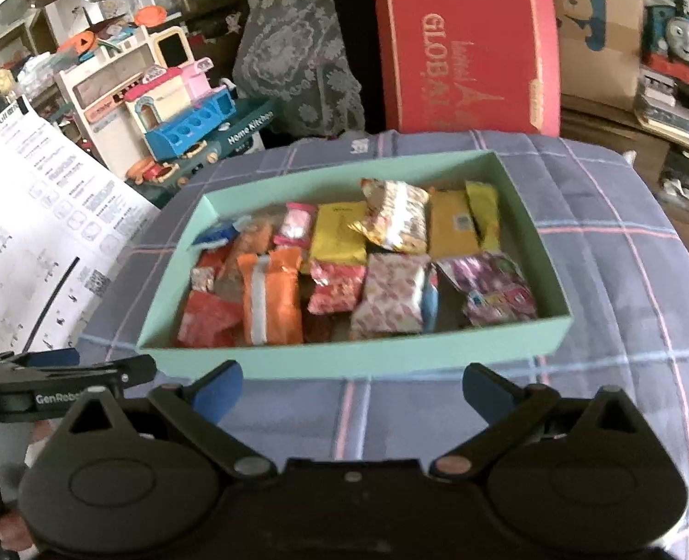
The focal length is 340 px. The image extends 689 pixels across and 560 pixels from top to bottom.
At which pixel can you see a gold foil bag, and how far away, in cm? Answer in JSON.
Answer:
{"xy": [396, 216], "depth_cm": 32.8}

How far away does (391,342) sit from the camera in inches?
9.26

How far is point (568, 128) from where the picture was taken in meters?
0.543

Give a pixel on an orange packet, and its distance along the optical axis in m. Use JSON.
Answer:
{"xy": [272, 297], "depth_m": 0.304}

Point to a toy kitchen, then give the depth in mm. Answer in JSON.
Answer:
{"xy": [187, 112], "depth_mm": 805}

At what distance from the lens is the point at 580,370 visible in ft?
0.765

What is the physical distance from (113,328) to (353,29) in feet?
2.791

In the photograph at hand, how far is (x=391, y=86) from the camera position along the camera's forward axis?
58.8 centimetres

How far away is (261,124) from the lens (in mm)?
932

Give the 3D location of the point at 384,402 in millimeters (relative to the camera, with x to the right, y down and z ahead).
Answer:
(32, 99, 264)

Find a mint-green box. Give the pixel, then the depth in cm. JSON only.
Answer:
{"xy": [339, 359], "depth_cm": 25.8}

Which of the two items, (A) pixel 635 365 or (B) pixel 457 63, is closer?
(A) pixel 635 365

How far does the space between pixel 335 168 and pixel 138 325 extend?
0.319 m

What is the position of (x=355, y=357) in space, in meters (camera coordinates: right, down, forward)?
(0.008, 0.058, 0.253)

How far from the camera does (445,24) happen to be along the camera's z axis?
473mm

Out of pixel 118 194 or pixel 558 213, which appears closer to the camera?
pixel 558 213

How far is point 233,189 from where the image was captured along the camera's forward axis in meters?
0.423

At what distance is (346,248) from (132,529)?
324 mm

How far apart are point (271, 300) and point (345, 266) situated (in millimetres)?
74

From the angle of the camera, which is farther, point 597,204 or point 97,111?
point 97,111

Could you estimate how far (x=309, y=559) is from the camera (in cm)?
3.5

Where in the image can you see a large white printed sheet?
[31, 218]
